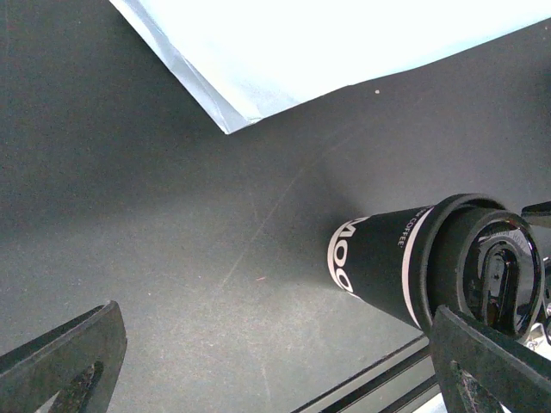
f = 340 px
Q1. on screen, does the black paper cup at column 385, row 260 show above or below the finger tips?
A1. Above.

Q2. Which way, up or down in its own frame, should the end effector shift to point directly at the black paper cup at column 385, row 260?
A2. Down.

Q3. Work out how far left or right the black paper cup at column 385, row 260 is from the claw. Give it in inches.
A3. Right: 2.4 in.

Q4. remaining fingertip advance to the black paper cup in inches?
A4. ~3.7 in.

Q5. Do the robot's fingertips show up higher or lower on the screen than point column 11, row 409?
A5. Higher.

